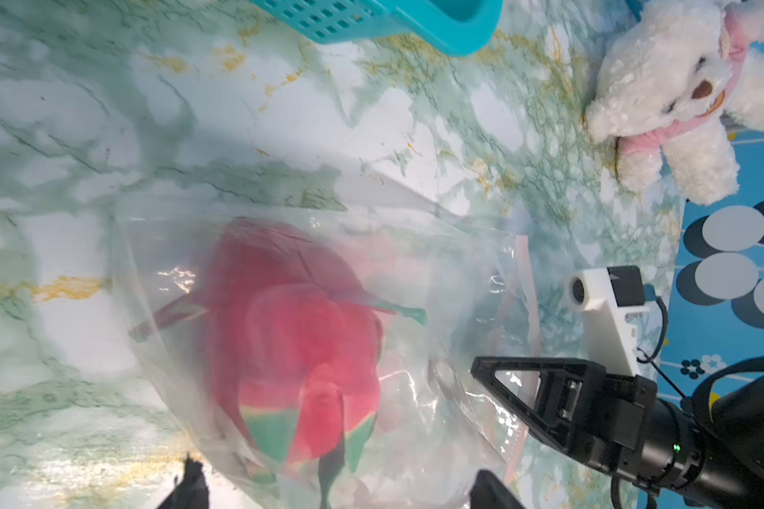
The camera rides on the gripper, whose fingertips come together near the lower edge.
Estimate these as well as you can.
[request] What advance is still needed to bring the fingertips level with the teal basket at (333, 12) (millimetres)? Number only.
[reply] 163
